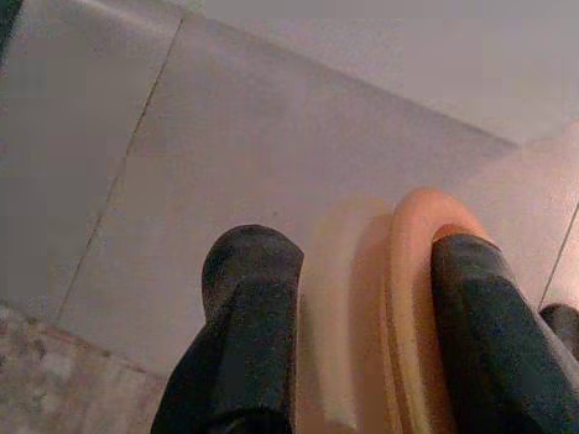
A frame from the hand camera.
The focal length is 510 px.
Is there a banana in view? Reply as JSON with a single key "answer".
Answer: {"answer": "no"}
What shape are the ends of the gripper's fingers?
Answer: The ends of the fingers are rounded.
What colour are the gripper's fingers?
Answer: The gripper's fingers are black.
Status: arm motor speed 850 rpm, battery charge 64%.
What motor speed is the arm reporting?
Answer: 850 rpm
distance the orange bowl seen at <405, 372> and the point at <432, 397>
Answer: 5 mm
